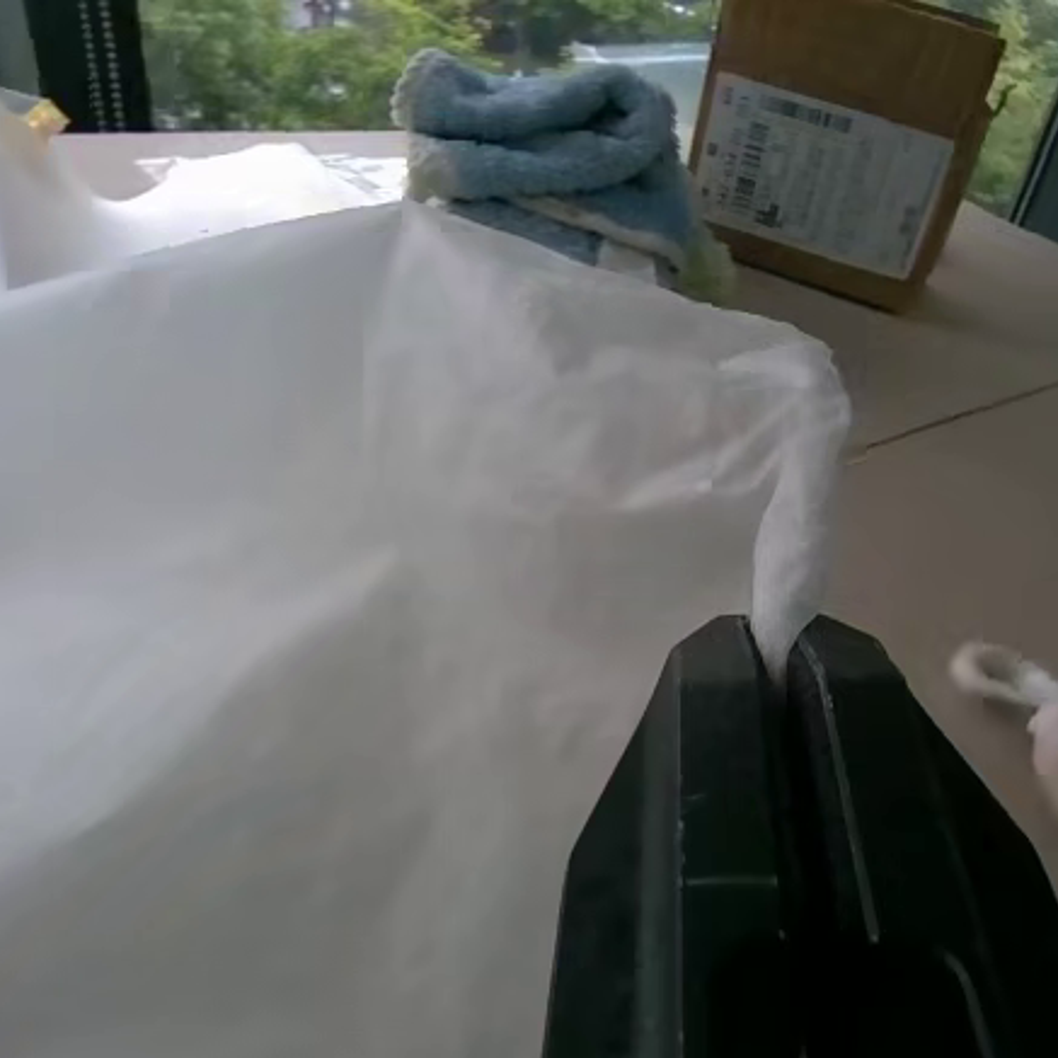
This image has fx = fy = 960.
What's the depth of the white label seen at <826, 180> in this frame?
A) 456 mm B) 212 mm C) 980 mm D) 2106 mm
A
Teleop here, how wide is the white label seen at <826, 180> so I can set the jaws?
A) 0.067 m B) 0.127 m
A
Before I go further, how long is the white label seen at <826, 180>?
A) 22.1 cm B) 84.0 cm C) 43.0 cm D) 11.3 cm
D
